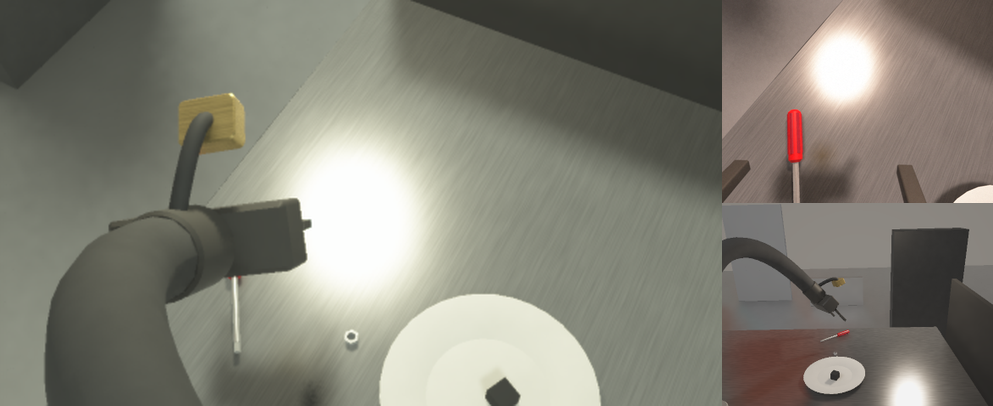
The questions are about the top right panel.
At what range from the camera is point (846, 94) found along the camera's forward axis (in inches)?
10.09

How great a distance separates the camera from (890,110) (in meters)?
0.261

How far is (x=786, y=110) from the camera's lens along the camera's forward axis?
9.27 inches

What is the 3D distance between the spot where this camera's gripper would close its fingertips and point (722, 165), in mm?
152

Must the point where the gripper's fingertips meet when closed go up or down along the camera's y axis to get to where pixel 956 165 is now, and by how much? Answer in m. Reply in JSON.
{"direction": "down", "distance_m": 0.043}

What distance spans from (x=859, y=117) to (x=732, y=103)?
31.78 inches

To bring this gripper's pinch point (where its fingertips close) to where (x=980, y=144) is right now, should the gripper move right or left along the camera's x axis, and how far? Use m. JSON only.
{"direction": "right", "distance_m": 0.210}

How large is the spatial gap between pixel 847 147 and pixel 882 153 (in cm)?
4.7

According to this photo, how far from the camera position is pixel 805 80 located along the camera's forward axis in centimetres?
25.1

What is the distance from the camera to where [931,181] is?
24.4 cm

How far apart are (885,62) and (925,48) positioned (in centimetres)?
7.8

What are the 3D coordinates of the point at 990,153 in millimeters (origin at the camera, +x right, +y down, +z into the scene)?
(198, 78, 271)

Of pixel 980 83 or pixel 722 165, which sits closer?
pixel 722 165

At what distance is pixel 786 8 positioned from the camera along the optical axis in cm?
100.6

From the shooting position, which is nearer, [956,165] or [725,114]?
[956,165]

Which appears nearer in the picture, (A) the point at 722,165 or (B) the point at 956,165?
(A) the point at 722,165

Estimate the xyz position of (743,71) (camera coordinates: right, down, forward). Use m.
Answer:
(-0.545, -0.145, 0.871)

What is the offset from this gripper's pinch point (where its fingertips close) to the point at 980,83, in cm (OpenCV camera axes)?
(23.1, -7.7, 17.5)

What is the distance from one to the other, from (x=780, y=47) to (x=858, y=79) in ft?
2.686

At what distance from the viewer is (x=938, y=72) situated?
294 millimetres

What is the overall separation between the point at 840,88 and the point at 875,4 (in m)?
0.167

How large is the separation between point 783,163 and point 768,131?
0.043m

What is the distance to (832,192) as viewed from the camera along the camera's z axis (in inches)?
8.61

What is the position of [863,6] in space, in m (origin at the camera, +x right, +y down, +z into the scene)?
(0.010, -0.159, 0.304)

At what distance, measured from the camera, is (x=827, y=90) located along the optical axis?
9.95 inches

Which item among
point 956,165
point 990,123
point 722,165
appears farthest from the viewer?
point 990,123

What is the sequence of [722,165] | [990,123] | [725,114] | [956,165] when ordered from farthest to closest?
[725,114] → [990,123] → [956,165] → [722,165]
